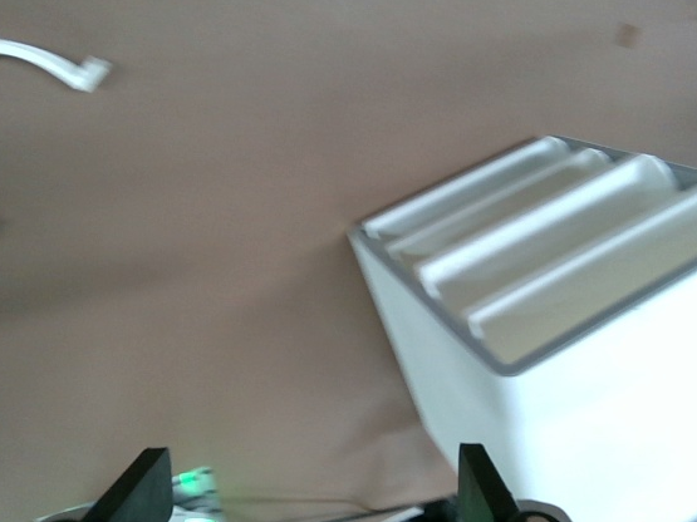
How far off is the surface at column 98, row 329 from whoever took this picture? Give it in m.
approximately 0.489 meters

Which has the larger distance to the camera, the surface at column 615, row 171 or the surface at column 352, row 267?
the surface at column 352, row 267

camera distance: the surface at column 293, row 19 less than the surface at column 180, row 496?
yes

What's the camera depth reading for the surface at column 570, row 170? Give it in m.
approximately 0.506 meters

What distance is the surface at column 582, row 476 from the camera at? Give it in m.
approximately 0.382 meters

